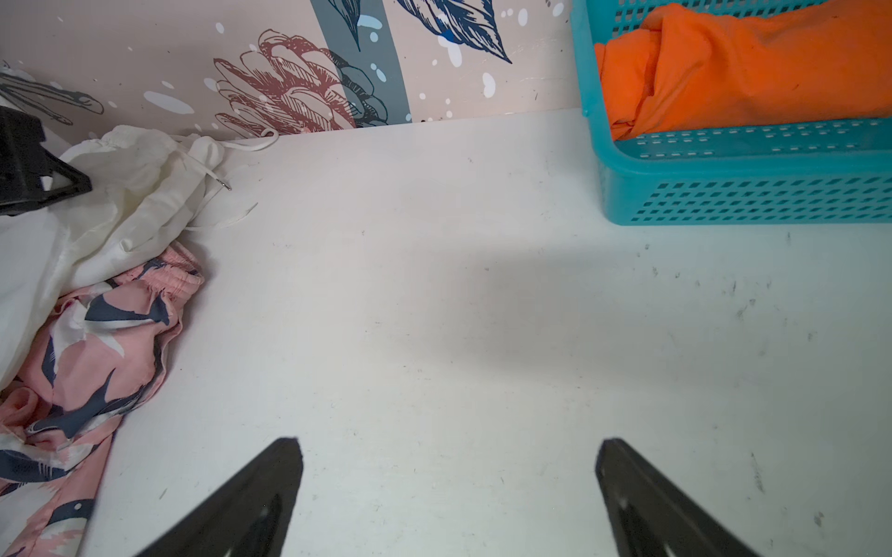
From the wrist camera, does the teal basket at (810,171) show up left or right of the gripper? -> right
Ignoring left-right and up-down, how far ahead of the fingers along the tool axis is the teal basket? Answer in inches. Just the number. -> 5.8
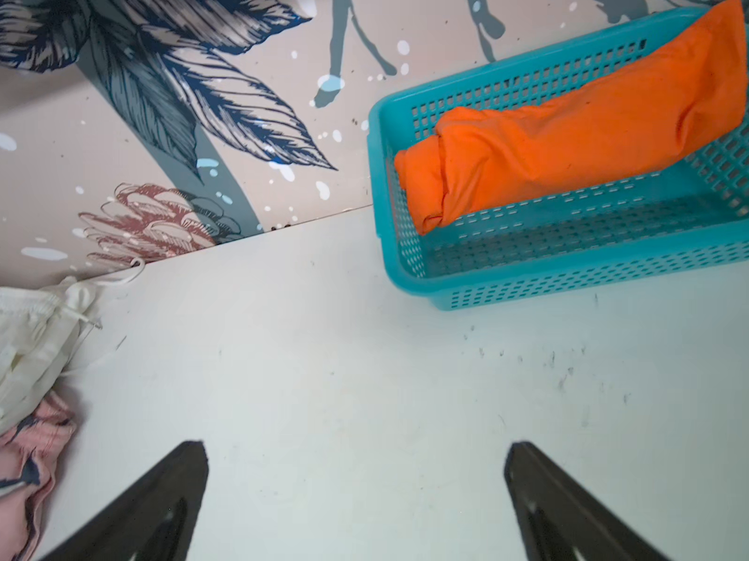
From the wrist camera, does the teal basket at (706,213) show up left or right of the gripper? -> right
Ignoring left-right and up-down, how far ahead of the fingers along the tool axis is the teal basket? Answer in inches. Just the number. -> 9.9
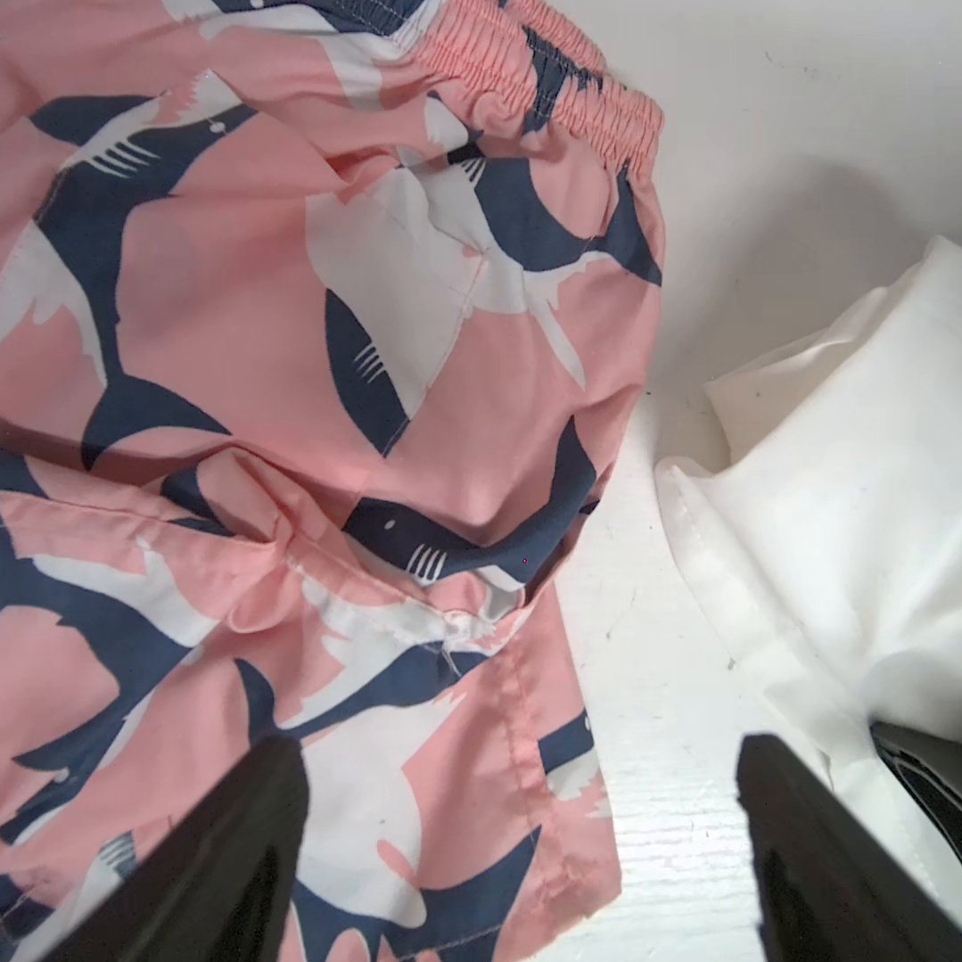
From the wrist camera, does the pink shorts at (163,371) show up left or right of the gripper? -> left
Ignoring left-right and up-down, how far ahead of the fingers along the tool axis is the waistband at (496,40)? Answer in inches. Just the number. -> 6.3
